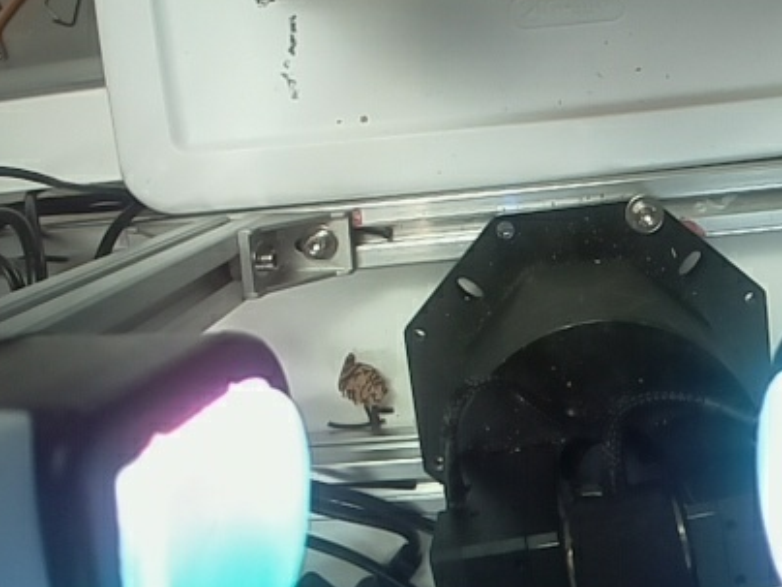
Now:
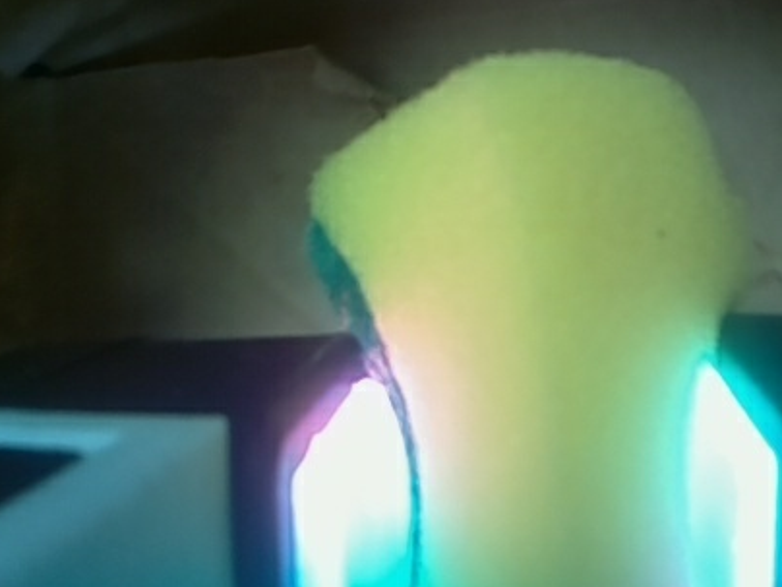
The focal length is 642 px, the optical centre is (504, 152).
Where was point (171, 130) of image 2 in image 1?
out of view
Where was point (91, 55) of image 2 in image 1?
out of view
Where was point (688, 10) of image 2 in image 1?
out of view
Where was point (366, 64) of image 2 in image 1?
out of view
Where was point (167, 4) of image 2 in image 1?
out of view
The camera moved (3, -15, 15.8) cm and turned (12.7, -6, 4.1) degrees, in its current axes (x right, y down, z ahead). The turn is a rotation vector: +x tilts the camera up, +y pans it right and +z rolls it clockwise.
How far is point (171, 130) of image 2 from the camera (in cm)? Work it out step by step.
Match in image 1: out of view, so can't triangulate
Depth by eye ~ 16.2 cm
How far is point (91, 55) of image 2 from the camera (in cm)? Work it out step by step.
Match in image 1: out of view, so can't triangulate
Depth by eye ~ 16.4 cm
